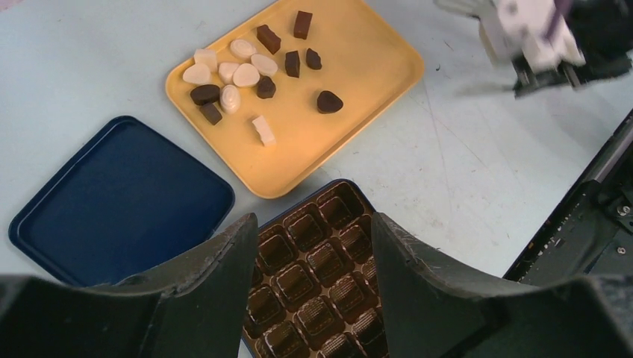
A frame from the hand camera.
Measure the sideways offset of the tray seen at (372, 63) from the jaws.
Right 3.2 inches.
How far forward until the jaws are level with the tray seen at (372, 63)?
13.3 inches.
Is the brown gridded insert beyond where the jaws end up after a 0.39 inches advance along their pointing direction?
Yes.
